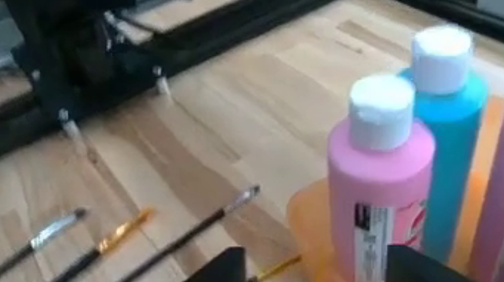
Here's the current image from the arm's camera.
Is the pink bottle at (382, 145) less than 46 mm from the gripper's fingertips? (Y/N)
N
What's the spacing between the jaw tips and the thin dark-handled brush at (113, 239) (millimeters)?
310
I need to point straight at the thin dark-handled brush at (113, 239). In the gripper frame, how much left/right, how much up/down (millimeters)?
left by 144 / down by 123
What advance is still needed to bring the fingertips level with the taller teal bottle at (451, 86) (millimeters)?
137
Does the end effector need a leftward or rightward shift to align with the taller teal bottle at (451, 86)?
right
